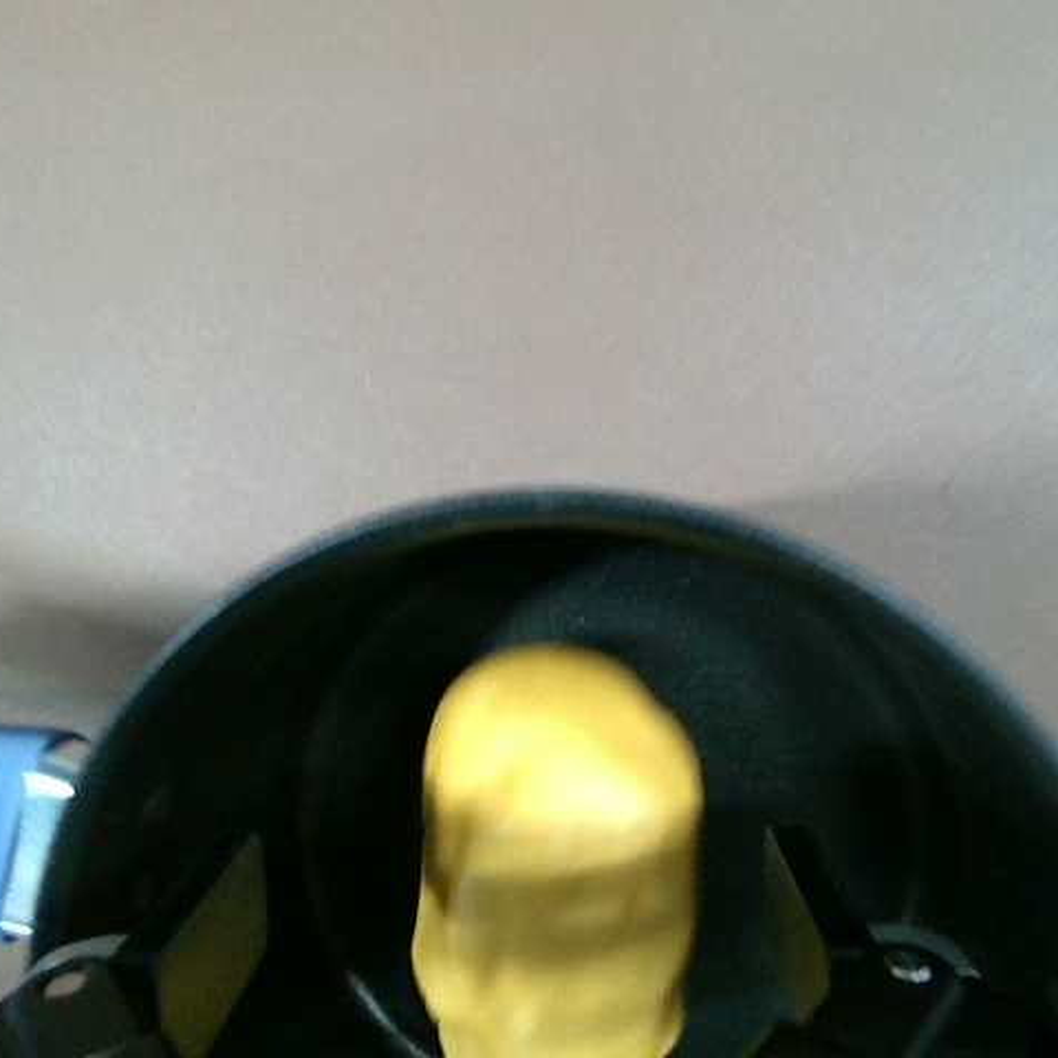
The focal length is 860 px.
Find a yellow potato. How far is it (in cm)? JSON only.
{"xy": [563, 849], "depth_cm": 14.9}
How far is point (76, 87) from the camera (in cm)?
21.1
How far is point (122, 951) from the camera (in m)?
0.114
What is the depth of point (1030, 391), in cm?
18.7
